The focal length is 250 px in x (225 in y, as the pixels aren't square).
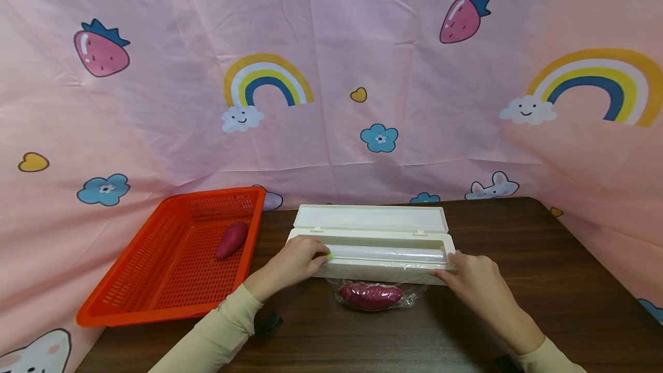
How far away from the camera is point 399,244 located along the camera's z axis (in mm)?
507

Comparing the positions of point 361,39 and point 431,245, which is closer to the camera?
point 361,39

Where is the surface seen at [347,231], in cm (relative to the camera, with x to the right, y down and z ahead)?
(1.4, 11.0, 53.8)

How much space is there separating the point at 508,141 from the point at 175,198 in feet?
2.744

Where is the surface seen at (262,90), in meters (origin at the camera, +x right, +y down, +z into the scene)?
(-0.163, -0.219, 0.515)

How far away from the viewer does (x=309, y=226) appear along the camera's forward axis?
21.89 inches

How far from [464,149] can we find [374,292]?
41.9cm

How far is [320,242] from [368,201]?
28.9cm

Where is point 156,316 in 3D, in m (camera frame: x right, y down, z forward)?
(-0.331, 0.261, 0.445)

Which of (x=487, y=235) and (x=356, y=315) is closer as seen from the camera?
(x=356, y=315)

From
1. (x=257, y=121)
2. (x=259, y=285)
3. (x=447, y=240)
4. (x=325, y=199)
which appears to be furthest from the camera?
(x=325, y=199)

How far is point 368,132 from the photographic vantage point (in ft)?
1.831

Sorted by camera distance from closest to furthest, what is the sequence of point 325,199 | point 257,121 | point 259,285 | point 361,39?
point 259,285 → point 361,39 → point 257,121 → point 325,199

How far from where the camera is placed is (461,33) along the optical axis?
44.7 cm

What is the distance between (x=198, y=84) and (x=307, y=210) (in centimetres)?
36.6

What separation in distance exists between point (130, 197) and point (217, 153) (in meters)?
0.214

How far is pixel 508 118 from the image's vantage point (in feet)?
1.770

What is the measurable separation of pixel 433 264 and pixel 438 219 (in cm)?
11.9

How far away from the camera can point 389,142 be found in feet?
1.854

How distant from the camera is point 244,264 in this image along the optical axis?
45.8 centimetres

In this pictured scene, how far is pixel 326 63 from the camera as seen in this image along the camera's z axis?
0.466m

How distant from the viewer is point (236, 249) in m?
0.595

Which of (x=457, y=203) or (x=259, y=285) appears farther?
(x=457, y=203)
